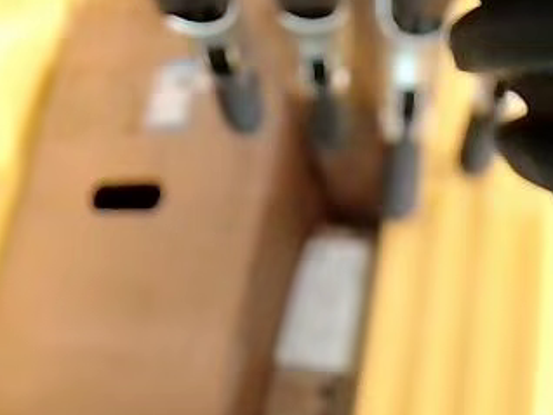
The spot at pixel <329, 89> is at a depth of 15.6 centimeters.
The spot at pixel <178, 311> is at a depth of 37.4 centimeters.
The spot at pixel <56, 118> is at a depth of 51.1 centimeters.
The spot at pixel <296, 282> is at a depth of 41.4 centimeters.
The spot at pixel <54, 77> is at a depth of 53.4 centimeters.
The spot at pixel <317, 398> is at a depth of 37.0 centimeters.
